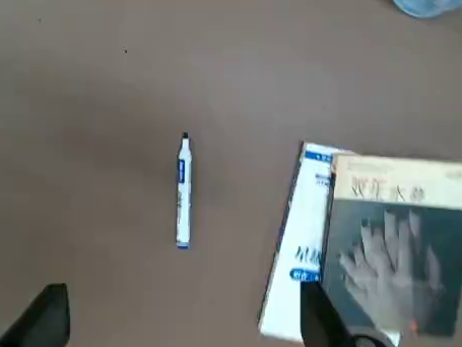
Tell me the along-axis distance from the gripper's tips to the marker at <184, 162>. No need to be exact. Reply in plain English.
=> Along where the gripper points, the separation between its tips and the marker at <184, 162> is 30 cm.
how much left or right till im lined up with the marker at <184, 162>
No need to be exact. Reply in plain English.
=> The left/right displacement of the marker at <184, 162> relative to the tool tip is 2 cm left.
